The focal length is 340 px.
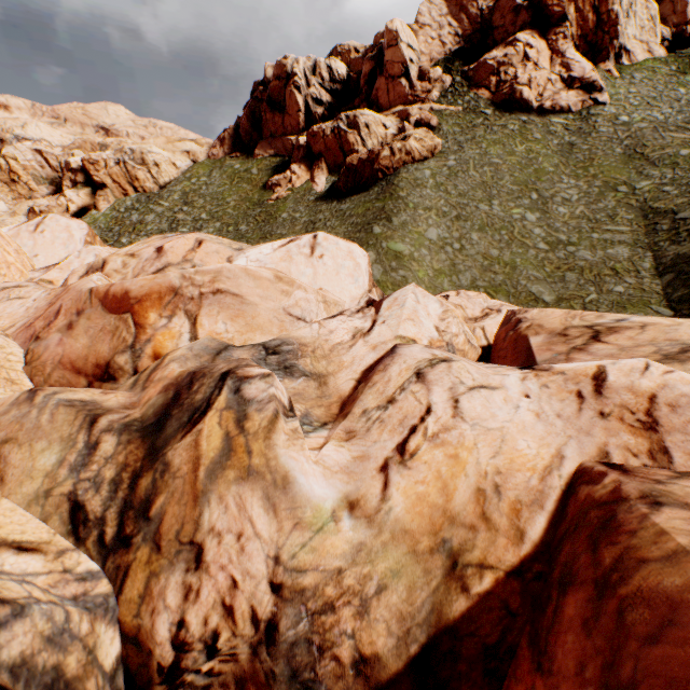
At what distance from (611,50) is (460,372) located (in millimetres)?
58545

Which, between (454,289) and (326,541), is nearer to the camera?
(326,541)

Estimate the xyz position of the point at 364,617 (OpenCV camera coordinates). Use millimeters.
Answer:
(292, 3992, 5059)

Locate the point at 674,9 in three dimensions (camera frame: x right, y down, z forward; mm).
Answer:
(42603, -43440, 44625)

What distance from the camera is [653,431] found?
5.85 meters

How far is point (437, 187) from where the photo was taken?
3275 centimetres

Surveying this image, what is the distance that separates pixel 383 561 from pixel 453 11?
64.3 meters

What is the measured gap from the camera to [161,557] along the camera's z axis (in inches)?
213

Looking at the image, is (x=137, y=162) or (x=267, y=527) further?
(x=137, y=162)

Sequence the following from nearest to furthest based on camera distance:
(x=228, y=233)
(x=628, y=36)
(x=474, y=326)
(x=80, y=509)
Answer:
(x=80, y=509) → (x=474, y=326) → (x=228, y=233) → (x=628, y=36)

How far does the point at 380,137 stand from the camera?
41750mm

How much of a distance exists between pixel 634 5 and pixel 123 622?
7087cm

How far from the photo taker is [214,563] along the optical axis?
528 centimetres

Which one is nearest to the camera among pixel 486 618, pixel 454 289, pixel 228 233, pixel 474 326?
pixel 486 618

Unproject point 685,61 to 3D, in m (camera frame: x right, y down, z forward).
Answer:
(41.87, -34.84, 42.47)

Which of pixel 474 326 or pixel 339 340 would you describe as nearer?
pixel 339 340

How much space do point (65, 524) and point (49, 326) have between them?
6.49 m

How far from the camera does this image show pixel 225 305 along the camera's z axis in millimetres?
9414

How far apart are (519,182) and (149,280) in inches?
1383

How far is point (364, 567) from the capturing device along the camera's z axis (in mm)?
5336

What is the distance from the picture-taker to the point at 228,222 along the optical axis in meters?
40.9

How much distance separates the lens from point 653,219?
26703 mm

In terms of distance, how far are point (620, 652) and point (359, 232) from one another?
97.4ft
